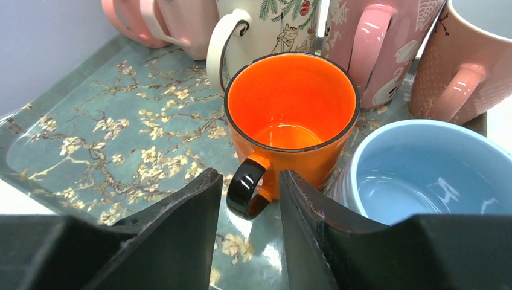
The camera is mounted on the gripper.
Which would be the incorrect pick if the instruction was 'take the one on the left in this view', the handle located at (x=471, y=72) or the mug located at (x=292, y=98)?
the handle
To pan the camera from the handle located at (x=471, y=72) toward the mug located at (x=292, y=98), which way should it not turn, left or right?
right
